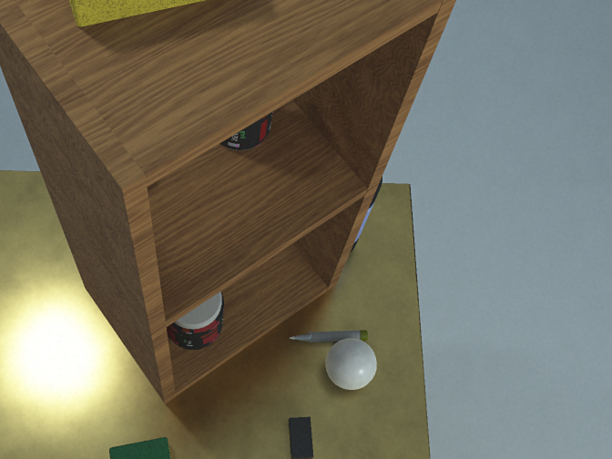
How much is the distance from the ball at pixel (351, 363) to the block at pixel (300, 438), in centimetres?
11.6 cm
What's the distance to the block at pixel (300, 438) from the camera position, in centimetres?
108.0 cm
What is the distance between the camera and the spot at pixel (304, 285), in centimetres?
116.2 cm
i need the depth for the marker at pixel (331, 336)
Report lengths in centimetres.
114.0 cm
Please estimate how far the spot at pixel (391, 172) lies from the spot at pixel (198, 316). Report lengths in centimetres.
121.6 cm
